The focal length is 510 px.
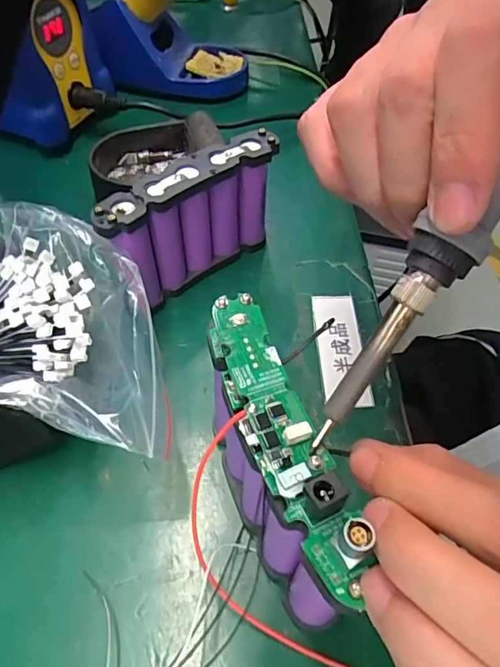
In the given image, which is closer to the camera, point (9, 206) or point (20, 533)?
point (20, 533)

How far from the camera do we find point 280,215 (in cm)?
37.2

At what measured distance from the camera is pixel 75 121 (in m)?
0.420

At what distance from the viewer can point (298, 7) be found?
0.635 meters

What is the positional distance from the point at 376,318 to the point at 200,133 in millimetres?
191

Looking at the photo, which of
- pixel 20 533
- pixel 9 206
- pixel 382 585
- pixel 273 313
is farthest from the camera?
pixel 273 313

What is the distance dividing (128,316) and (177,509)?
3.83 inches

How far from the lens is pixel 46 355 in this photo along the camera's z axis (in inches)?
8.61

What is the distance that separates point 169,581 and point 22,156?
344 mm

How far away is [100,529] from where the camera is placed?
23.3cm

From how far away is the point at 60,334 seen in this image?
224 millimetres

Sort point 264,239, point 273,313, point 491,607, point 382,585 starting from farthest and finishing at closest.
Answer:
point 264,239, point 273,313, point 382,585, point 491,607

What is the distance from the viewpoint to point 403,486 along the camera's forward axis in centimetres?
14.6

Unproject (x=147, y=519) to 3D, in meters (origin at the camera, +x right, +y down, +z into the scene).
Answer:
(-0.048, 0.087, 0.236)

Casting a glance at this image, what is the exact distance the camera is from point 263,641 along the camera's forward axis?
0.682 ft

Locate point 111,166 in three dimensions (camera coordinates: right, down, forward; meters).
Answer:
(-0.106, -0.128, 0.386)

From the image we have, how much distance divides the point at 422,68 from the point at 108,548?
8.70 inches

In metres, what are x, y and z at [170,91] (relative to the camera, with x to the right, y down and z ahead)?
(-0.074, -0.223, 0.466)

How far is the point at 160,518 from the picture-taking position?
0.236m

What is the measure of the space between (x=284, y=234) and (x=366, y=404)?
14.3cm

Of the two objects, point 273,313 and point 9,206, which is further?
point 273,313

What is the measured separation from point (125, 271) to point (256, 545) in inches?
5.76

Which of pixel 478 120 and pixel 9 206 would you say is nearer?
pixel 478 120
